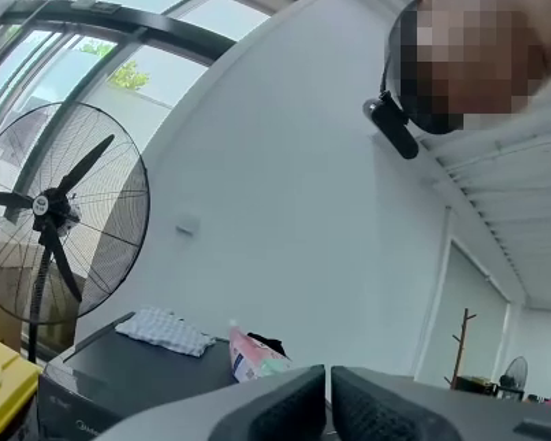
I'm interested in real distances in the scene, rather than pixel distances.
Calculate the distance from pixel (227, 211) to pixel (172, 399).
About 1136 millimeters, straight-line.
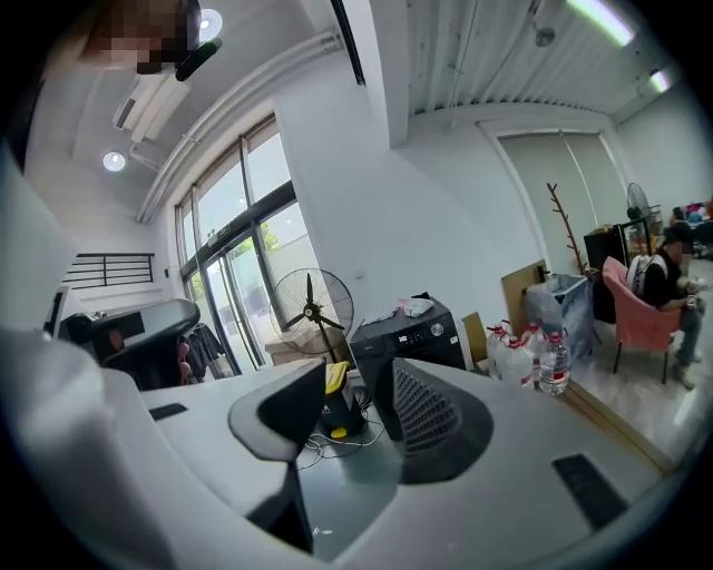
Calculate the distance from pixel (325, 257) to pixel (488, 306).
About 2334 millimeters, straight-line.
